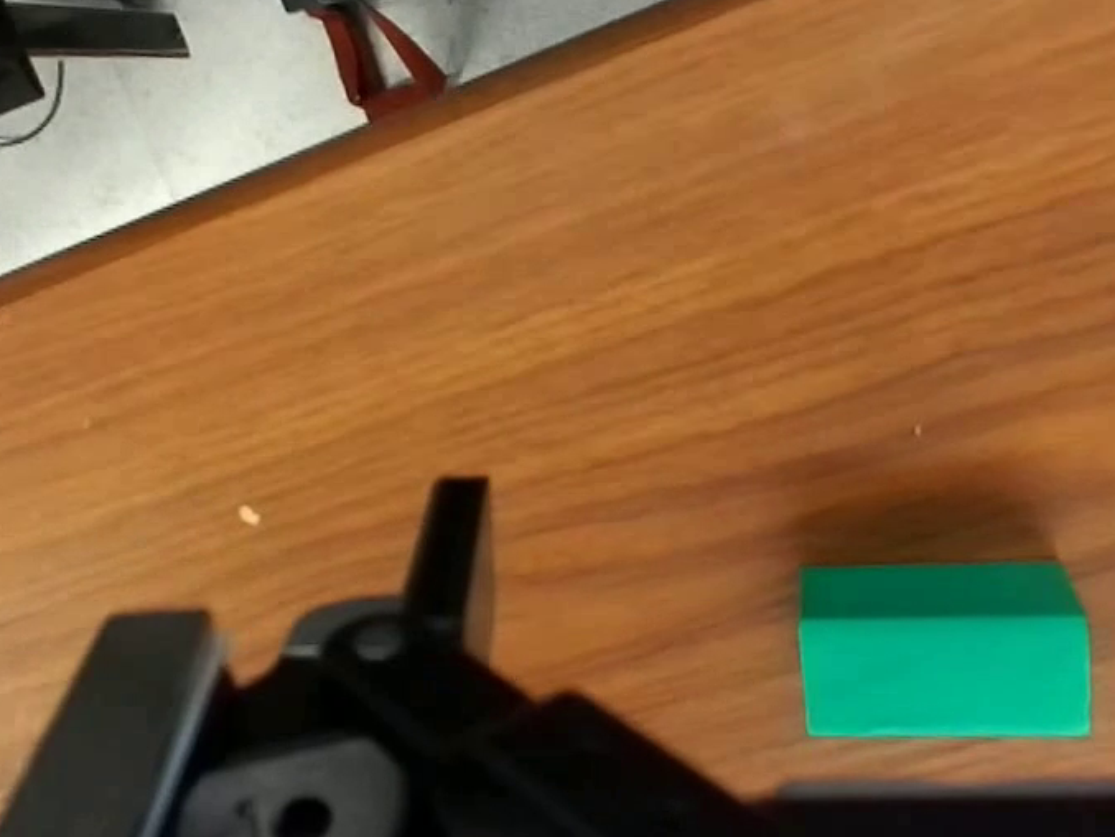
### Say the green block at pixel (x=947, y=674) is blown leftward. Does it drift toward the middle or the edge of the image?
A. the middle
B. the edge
A.

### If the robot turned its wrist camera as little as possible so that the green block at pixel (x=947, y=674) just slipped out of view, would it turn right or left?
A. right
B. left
B.

